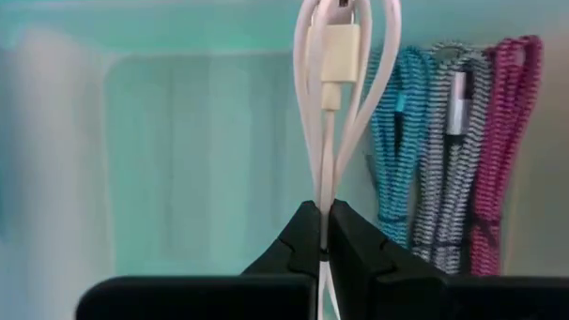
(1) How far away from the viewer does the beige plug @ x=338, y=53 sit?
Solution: roughly 9.7 centimetres
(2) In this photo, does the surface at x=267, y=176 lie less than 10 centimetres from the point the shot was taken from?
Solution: no
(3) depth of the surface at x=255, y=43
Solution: roughly 17.0 centimetres
